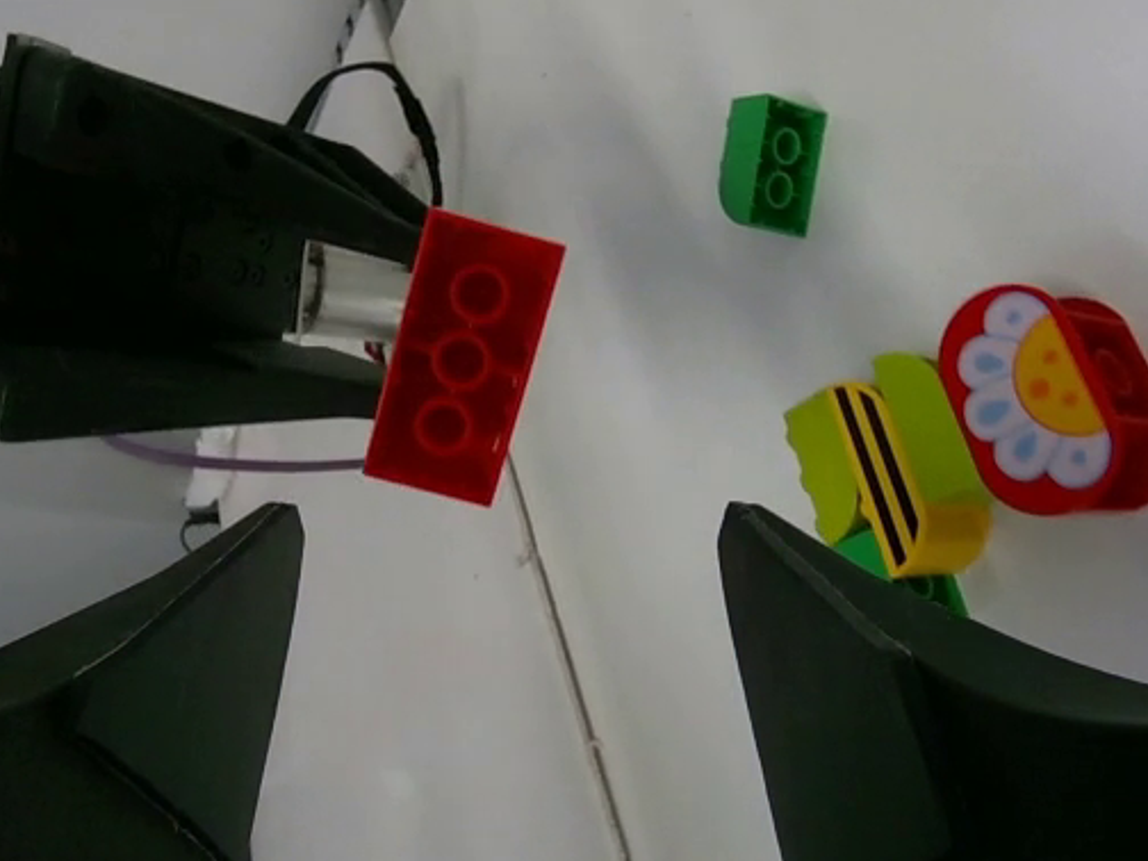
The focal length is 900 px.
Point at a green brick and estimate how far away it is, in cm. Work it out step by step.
Pixel: (775, 137)
Opposite edges: (760, 225), (781, 99)
Size in pixels = sqrt((781 - 760)**2 + (225 - 99)**2) = 128 px
Real size ~ 4.6 cm
Distance = focal length * real size / size in pixels = 900 * 4.6 / 128 = 32.3 cm
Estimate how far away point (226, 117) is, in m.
0.218
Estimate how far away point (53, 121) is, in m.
0.177
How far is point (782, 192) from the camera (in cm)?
33.4
